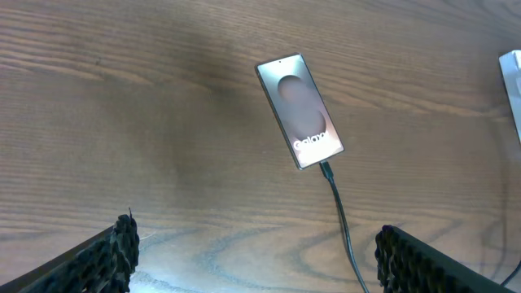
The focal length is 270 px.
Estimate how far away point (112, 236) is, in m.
0.086
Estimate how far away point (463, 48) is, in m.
0.516
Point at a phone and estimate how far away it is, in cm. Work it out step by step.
Pixel: (313, 142)
Edge pixels: (276, 59), (322, 160)
Span in the image = √((322 − 276)² + (160 − 59)²) = 111 px
Physical span ≈ 16.0 cm
Distance = focal length × physical span ÷ span in the image = 270 × 16.0 ÷ 111 = 38.9 cm
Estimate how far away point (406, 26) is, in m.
0.488
